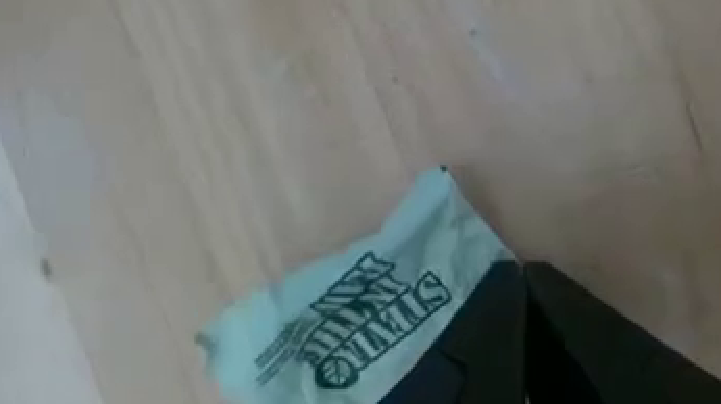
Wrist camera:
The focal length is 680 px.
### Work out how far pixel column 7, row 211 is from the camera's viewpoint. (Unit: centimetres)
16.1 centimetres.

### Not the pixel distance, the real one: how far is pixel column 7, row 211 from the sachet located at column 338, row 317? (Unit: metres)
0.088 metres.

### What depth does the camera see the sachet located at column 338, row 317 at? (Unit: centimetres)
11.8 centimetres.

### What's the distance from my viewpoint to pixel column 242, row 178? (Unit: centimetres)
12.7 centimetres.

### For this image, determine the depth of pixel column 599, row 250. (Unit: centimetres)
9.7 centimetres.

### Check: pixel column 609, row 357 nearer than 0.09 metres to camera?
Yes.

